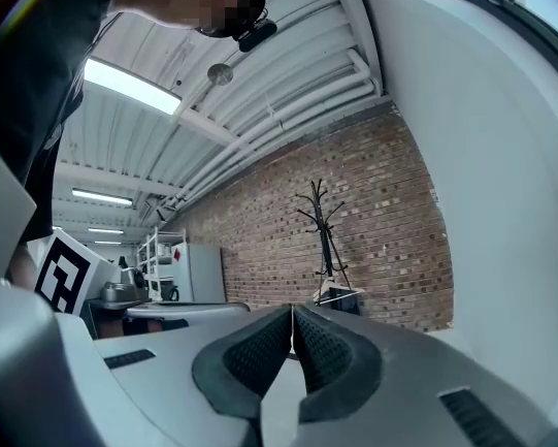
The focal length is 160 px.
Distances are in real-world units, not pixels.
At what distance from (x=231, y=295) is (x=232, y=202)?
137.4cm

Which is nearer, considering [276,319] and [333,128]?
[276,319]

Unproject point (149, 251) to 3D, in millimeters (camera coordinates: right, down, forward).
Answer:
(-3017, 620, 3031)

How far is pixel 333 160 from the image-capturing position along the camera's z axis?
1.447m

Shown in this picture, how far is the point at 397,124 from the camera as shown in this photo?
1.086 m

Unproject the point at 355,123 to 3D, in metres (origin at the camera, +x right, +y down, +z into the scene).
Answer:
(0.769, -1.044, 1.337)

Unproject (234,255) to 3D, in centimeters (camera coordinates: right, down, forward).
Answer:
(-62.9, 44.9, 214.0)

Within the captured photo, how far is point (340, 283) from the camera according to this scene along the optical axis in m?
1.287

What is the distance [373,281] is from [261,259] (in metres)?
1.242

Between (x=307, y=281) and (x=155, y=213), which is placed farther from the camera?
(x=155, y=213)

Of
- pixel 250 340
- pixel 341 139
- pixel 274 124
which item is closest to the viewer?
pixel 250 340

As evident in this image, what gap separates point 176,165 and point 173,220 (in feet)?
6.423

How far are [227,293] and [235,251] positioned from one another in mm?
687

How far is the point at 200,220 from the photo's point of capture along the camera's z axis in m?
2.838

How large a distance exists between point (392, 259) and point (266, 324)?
136.1cm

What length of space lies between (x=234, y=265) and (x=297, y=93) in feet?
7.583

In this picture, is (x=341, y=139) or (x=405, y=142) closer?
(x=405, y=142)

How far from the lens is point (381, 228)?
3.726 ft

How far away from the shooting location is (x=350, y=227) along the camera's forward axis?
1.293 meters

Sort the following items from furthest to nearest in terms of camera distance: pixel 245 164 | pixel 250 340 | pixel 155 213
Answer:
pixel 155 213, pixel 245 164, pixel 250 340

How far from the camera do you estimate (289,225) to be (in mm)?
1667

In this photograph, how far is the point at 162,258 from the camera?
2.588 meters

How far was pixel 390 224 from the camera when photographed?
109.5 cm
